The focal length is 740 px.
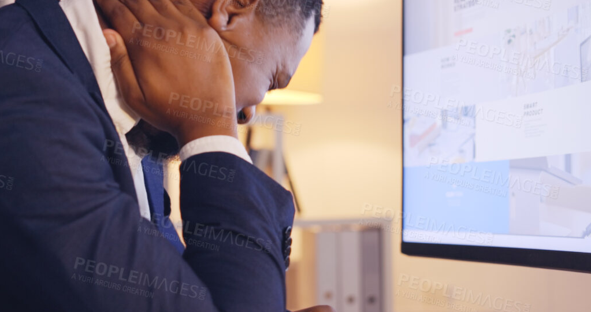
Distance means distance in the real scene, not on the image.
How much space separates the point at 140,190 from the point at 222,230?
0.73 feet

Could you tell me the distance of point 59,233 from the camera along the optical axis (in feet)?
2.12

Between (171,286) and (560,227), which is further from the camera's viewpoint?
(560,227)

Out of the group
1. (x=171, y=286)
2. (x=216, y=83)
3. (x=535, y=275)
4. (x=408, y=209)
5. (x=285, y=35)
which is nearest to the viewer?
(x=171, y=286)

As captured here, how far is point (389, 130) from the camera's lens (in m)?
3.03

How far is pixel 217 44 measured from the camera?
2.75 feet

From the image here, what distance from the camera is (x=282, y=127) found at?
10.4ft

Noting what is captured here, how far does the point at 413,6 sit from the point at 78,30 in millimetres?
644

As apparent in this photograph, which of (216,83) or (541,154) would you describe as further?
(541,154)

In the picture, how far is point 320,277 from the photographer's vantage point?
2755 mm

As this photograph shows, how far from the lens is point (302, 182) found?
135 inches

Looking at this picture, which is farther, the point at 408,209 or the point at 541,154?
the point at 408,209

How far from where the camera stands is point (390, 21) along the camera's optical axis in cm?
305

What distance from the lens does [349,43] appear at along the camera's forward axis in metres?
3.25

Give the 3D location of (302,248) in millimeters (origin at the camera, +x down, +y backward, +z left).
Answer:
(368, -2978, -24)

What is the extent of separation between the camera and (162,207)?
1.12 m

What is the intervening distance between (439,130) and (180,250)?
1.47 feet

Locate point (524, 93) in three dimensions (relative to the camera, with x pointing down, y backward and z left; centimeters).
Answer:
(-9, -105, -31)

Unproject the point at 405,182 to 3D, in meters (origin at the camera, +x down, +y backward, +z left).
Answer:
(0.04, -1.28, -0.18)

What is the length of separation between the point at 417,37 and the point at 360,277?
166 centimetres

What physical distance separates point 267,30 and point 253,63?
0.05 metres

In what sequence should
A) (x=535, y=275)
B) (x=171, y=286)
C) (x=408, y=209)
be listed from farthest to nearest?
(x=535, y=275), (x=408, y=209), (x=171, y=286)

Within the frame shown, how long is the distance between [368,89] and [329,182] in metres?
0.46
